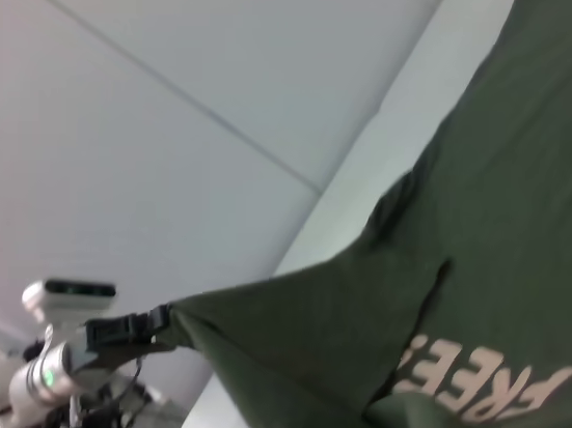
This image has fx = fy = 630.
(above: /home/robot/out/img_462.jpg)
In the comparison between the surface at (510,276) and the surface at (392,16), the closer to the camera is the surface at (510,276).
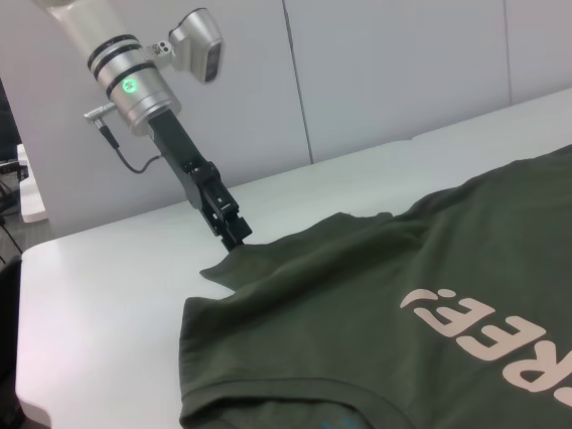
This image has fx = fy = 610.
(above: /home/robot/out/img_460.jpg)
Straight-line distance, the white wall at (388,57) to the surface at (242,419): 0.718 meters.
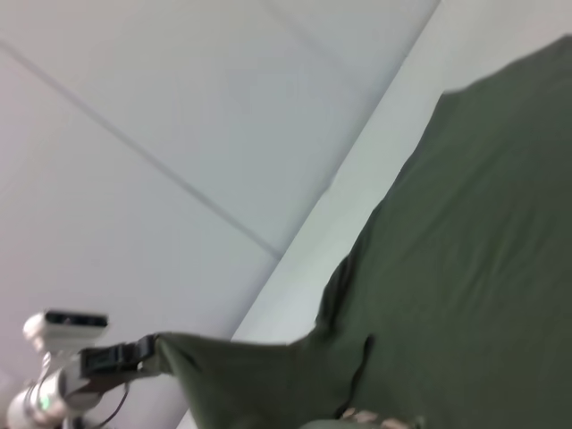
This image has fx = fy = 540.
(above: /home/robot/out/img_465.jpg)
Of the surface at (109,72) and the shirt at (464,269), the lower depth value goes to the shirt at (464,269).
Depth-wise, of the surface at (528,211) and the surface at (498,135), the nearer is the surface at (528,211).
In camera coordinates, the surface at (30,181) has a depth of 0.872 meters.
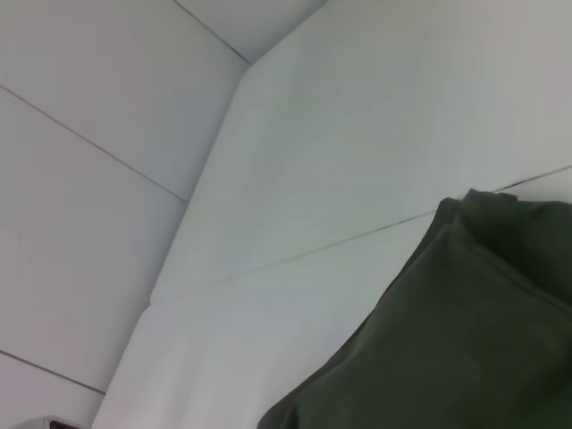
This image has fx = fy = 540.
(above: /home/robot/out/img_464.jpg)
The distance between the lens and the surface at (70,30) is 0.996 meters.
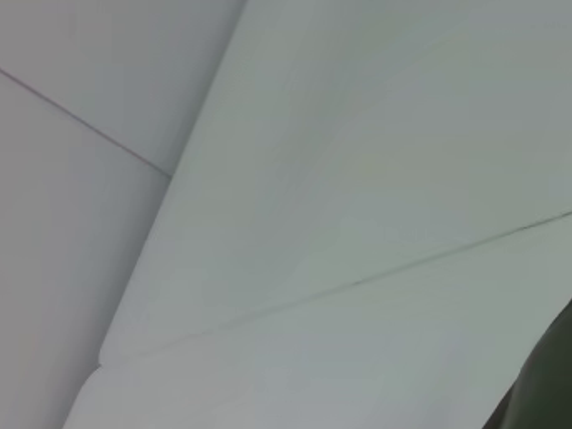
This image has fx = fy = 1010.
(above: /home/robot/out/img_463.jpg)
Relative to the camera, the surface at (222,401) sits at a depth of 0.713 meters.
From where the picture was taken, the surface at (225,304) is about 0.796 meters away.
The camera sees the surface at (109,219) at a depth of 1.034 meters.
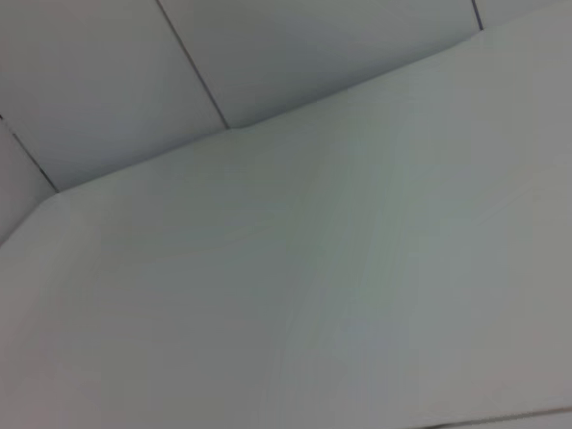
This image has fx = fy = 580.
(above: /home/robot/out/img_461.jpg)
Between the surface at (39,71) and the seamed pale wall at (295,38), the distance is 0.420 meters.
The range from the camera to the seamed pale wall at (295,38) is 0.810 meters.
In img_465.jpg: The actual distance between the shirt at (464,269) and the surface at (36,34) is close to 0.770 meters.
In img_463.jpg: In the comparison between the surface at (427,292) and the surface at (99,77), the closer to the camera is the surface at (427,292).
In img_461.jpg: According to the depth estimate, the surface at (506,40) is 0.705 meters from the camera.
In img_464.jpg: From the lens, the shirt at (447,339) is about 0.395 meters away.
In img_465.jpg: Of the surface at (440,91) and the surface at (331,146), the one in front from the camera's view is the surface at (440,91).
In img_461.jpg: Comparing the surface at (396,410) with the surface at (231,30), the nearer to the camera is the surface at (396,410).
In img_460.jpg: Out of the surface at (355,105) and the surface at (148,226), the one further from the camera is the surface at (355,105).
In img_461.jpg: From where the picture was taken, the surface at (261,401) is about 0.396 meters away.
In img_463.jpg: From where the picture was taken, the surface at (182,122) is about 1.101 meters away.
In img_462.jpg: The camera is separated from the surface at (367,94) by 1.028 meters.
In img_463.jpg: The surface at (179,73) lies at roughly 1.110 meters from the camera.
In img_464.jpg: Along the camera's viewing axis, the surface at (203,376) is 0.662 meters out.
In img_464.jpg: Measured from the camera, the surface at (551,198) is 0.396 meters away.
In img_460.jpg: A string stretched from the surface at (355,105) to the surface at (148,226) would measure 0.377 meters.
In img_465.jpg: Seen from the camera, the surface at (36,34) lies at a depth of 0.886 meters.
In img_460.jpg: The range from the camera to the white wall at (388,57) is 0.961 meters.
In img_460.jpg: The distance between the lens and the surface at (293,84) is 0.924 meters.
